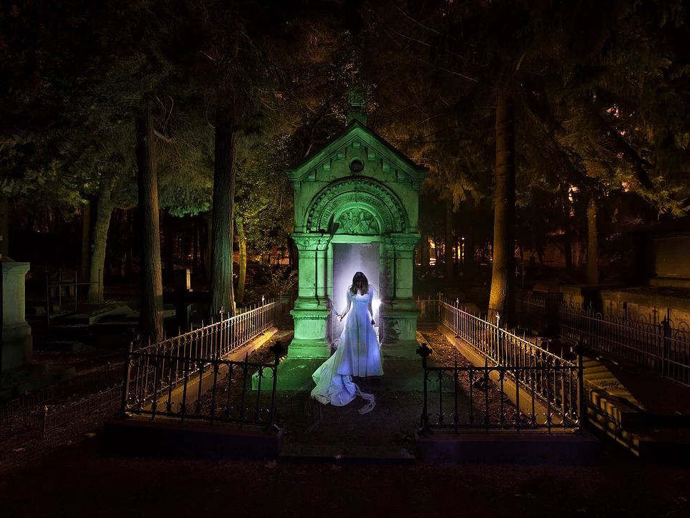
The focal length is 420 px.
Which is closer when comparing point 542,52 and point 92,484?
point 92,484

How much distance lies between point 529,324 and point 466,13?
31.2 ft

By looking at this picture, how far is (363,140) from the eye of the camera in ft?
29.0

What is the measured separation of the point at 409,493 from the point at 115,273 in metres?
49.5

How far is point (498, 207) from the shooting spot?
10.4 meters

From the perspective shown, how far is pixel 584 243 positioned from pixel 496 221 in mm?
32881

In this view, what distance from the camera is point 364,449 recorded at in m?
4.71

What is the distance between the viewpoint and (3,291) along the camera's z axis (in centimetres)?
798

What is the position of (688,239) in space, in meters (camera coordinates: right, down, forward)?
(10.52, -0.61, 12.35)

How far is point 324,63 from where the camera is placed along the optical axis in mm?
14266

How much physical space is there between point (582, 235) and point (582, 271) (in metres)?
4.86

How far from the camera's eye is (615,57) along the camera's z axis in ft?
23.6

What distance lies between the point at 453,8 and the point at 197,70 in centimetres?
637

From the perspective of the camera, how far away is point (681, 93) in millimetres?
7432

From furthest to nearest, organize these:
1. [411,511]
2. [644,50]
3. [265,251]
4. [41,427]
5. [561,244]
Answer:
[561,244], [265,251], [644,50], [41,427], [411,511]

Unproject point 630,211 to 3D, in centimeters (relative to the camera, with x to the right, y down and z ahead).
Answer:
(1873, -308, 2660)

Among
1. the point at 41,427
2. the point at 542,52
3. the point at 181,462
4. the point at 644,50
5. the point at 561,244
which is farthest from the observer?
the point at 561,244

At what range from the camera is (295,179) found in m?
9.05

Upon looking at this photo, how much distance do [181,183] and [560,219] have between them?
89.8 feet

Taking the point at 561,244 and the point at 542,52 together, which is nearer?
the point at 542,52

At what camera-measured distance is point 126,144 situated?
1308 cm

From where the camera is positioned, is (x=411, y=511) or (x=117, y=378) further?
(x=117, y=378)

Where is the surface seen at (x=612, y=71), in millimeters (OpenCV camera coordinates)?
(4890, -3420, 7419)
